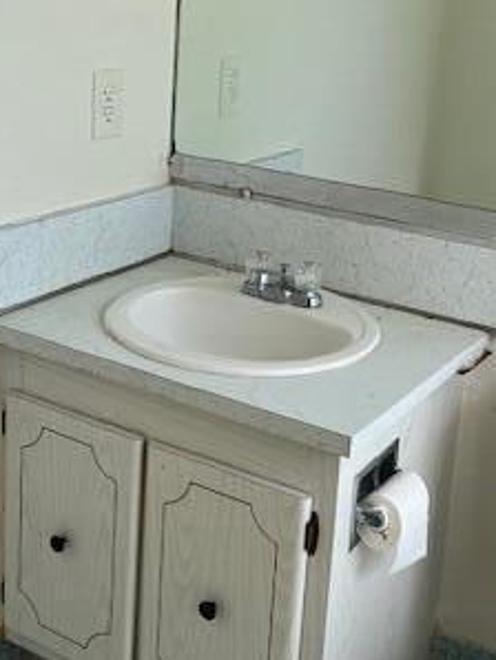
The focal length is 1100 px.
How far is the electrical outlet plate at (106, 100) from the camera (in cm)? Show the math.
Edges: (108, 69), (107, 139)
Actual size ≈ 13.3 cm
Apparent size = sqrt((108 - 107)^2 + (139 - 69)^2) = 70 px
Distance = focal length * actual size / apparent size = 1100 * 13.3 / 70 = 209.0 cm
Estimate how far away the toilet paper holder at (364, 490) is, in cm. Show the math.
Edges: (398, 439), (352, 547)
Actual size ≈ 18.4 cm
Apparent size = sqrt((398 - 352)^2 + (547 - 439)^2) = 117 px
Distance = focal length * actual size / apparent size = 1100 * 18.4 / 117 = 173.0 cm
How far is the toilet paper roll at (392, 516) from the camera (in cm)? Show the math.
Edges: (394, 474), (394, 574)
Actual size ≈ 15.3 cm
Apparent size = 574 - 474 = 100 px
Distance = focal length * actual size / apparent size = 1100 * 15.3 / 100 = 168.3 cm
